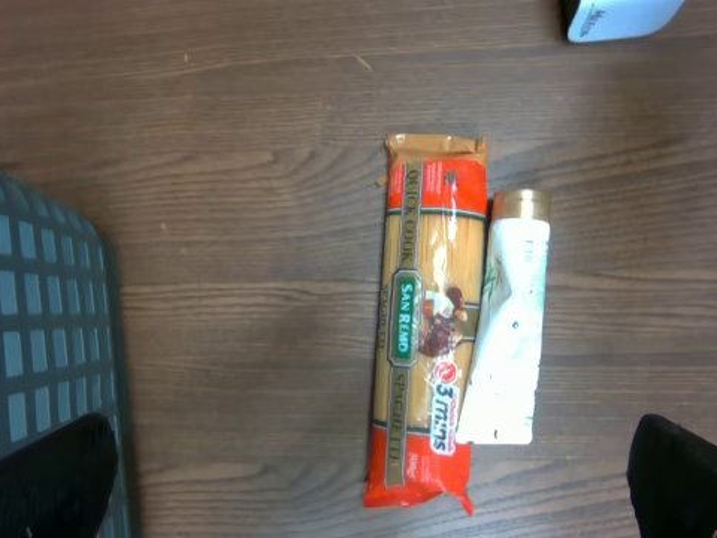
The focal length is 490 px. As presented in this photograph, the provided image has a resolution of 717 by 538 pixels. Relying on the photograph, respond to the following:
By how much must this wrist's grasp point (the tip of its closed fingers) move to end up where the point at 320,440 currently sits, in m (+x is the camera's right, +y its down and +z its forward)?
(-0.034, 0.119, 0.338)

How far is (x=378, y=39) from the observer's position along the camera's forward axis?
459 mm

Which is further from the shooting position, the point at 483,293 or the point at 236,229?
the point at 236,229

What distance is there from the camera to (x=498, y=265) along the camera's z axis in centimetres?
39.6

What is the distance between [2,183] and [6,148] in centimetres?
22.3

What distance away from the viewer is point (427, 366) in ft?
1.29

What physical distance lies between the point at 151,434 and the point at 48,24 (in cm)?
41.5

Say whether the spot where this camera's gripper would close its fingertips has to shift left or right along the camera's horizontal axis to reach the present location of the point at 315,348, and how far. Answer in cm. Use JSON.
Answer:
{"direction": "left", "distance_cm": 3.8}

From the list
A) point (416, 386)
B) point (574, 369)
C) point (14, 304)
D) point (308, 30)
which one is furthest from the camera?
point (308, 30)

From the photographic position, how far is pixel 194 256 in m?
0.45

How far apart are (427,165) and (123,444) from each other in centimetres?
35.7

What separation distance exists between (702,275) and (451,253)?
0.750ft

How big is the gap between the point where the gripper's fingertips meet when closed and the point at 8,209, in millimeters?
305

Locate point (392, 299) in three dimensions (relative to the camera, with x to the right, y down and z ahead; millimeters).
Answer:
(28, 26, 410)

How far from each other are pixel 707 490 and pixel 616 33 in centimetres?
47.4

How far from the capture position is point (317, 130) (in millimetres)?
456

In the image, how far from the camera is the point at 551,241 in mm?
432

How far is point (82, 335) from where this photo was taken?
1.192 ft

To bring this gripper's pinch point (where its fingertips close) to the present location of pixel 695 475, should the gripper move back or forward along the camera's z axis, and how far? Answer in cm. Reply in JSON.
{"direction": "back", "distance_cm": 2.4}

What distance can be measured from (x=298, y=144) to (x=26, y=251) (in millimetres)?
238

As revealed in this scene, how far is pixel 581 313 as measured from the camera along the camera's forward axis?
0.43 m

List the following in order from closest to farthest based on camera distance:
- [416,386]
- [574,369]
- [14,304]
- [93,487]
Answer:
[93,487] → [14,304] → [416,386] → [574,369]

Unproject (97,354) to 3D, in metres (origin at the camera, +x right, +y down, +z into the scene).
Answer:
(-0.206, 0.068, 0.383)

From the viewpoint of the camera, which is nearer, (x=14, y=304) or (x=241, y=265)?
(x=14, y=304)

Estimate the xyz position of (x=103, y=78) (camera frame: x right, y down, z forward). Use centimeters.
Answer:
(-24.9, -18.7, 47.5)

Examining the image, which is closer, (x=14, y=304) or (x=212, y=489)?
(x=14, y=304)

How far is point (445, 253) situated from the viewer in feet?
1.32
